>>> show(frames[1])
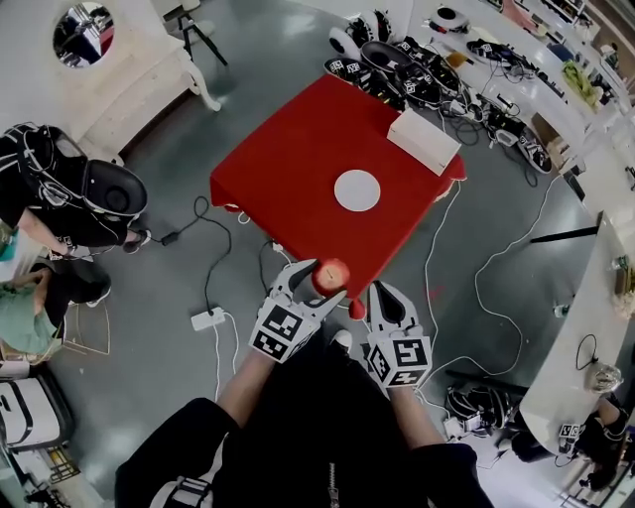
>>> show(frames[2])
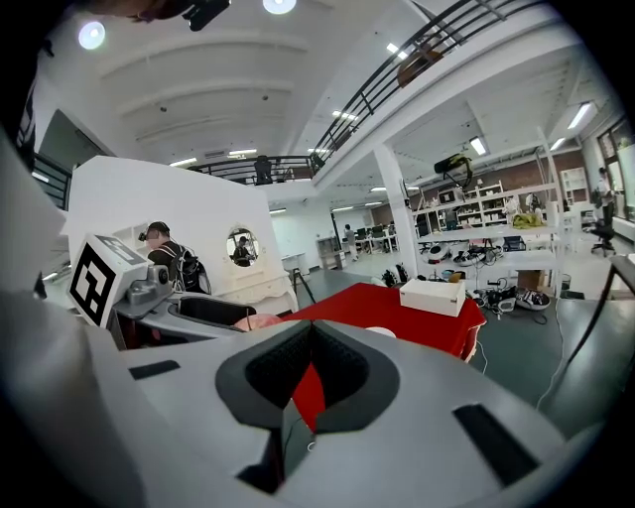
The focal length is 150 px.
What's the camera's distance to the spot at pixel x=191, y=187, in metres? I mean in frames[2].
1.68 m
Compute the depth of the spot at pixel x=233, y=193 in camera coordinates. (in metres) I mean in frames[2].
2.03 m
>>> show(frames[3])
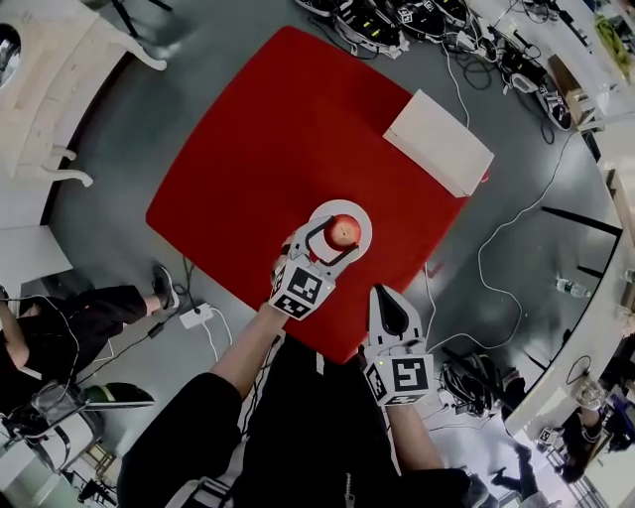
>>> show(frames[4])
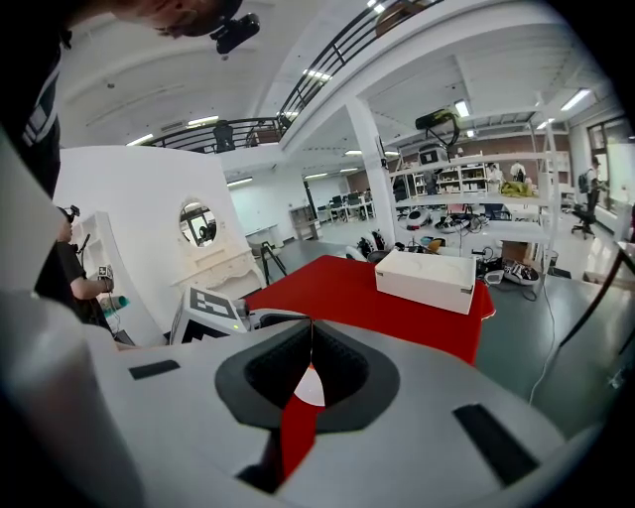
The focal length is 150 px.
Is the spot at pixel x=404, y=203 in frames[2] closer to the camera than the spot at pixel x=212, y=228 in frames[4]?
No
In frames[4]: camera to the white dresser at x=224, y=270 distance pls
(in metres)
1.49 m
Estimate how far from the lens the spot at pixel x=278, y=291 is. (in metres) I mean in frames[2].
1.86 m
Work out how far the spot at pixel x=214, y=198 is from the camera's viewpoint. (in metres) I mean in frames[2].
1.88 m
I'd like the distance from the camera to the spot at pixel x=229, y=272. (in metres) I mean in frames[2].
1.93 m
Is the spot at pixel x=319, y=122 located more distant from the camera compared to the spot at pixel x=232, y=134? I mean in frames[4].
No
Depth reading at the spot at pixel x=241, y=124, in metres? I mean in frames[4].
3.16 m
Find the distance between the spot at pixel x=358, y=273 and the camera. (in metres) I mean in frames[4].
0.55 m
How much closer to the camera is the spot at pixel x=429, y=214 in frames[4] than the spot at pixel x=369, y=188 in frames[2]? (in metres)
2.91 m
